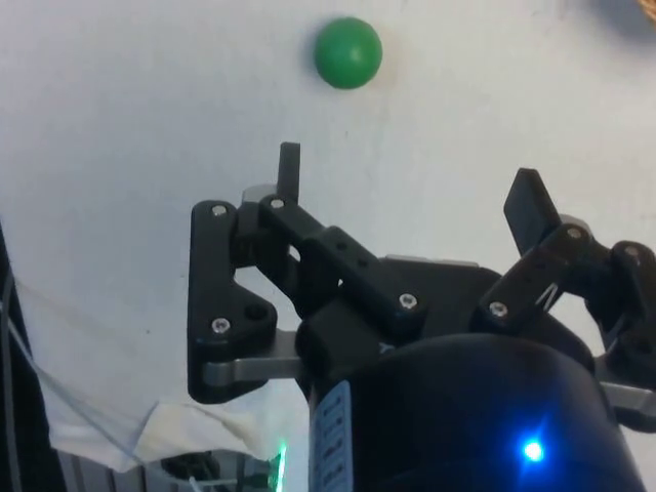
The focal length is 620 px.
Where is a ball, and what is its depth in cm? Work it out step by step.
Pixel: (347, 51)
Edges: (313, 53), (382, 53)
Size in the image = 382 - 313 = 69 px
Real size: about 4.3 cm
Depth = focal length * real size / size in the image = 620 * 4.3 / 69 = 38.6 cm
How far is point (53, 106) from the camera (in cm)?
46.0
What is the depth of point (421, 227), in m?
0.508
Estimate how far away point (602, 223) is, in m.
0.495
